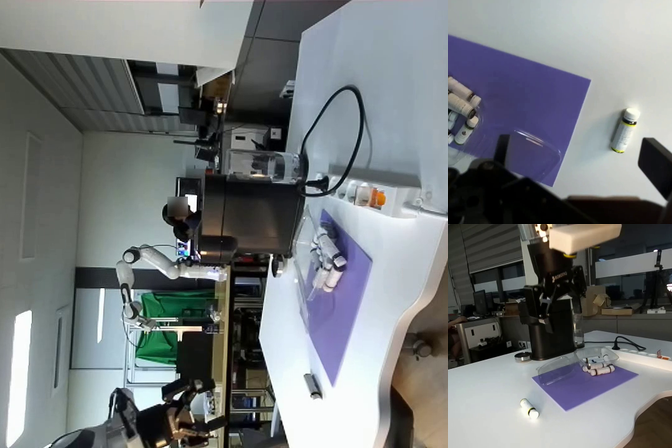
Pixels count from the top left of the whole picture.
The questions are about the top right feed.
Quick check: width of the small white-capped bottle at x=623, y=134?
=> Best guess: 2.6 centimeters.
please estimate depth for the small white-capped bottle at x=623, y=134
=> Somewhere near 40.2 centimeters.
I need the length of the small white-capped bottle at x=623, y=134.
=> Estimated 8.1 centimeters.
